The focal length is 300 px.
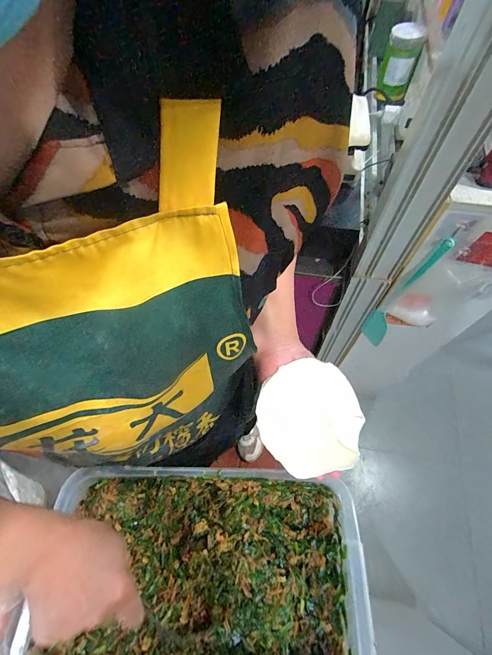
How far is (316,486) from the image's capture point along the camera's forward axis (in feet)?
1.22

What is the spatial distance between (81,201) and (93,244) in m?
0.02

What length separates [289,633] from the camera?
0.36 meters

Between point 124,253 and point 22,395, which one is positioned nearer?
point 124,253

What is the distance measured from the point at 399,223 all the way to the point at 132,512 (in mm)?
570

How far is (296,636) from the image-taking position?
35.5 cm

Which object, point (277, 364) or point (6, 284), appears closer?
point (6, 284)

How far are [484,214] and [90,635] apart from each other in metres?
0.78

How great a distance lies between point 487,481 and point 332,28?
2.19 m

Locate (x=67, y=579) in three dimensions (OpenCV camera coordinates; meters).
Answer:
(-0.160, 0.225, 0.273)

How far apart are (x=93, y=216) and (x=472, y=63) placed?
0.39 meters

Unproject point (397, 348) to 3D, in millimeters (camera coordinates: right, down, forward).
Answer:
(544, 77, 1091)

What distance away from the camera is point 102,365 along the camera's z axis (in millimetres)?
208

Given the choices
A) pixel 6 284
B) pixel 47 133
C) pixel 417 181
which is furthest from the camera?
pixel 417 181

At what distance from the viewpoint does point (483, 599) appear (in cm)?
122.1

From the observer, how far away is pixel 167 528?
1.297 ft

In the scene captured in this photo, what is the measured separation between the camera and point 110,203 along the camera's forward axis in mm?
151

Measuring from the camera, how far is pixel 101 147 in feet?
0.43

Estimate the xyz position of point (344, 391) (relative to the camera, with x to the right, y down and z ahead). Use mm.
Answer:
(115, 75, 357)

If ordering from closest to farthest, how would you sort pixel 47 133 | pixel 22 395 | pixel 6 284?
pixel 47 133 → pixel 6 284 → pixel 22 395

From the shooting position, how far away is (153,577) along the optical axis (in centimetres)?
37.3

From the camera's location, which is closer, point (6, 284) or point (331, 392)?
point (6, 284)

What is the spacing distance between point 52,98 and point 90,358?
140mm
